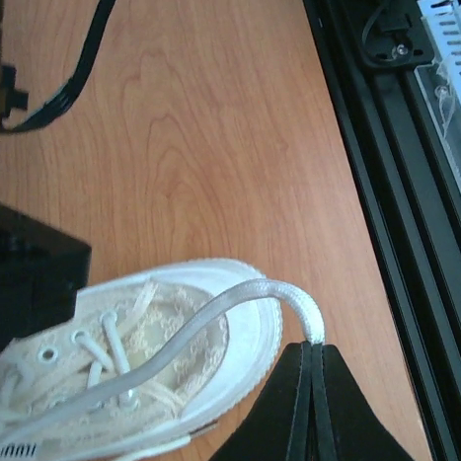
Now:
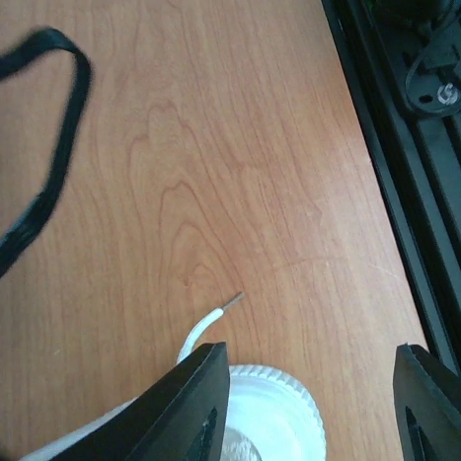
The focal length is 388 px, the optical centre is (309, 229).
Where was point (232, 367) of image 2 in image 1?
[206, 258]
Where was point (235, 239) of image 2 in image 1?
[212, 163]
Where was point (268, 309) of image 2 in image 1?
[238, 221]
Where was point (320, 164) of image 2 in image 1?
[288, 106]
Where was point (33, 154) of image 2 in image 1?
[38, 86]
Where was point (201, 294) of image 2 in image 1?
[181, 206]
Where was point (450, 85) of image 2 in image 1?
[402, 45]
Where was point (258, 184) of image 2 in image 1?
[234, 119]
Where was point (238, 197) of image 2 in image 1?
[216, 130]
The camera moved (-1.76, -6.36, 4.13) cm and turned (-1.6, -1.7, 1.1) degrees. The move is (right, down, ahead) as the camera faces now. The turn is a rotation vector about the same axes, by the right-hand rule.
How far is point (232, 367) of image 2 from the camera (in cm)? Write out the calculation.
Same point in image 1: (206, 258)
Lens distortion: small
Corrected for the turn = (206, 258) rotated by (1.6, 1.7, -1.1) degrees = (219, 249)
Shift in y = 249 - 367 = -118 px
Pixels from centre = 249 - 229 = 20 px
Depth = (focal length · move down - pixels from centre · move ahead) / shift = (388 · (-6.36) - 20 · 4.13) / (-118) = (-2467.68 - 82.6) / (-118) = -2550.28 / (-118) = 21.6 cm
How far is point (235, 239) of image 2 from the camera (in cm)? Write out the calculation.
Same point in image 1: (212, 163)
Lens distortion: small
Corrected for the turn = (212, 163) rotated by (1.6, 1.7, -1.1) degrees = (222, 154)
Shift in y = 154 - 239 = -85 px
Pixels from centre = 154 - 229 = -75 px
Depth = (focal length · move down - pixels from centre · move ahead) / shift = (388 · (-6.36) - (-75) · 4.13) / (-85) = (-2467.68 - (-309.75)) / (-85) = -2157.93 / (-85) = 25.4 cm
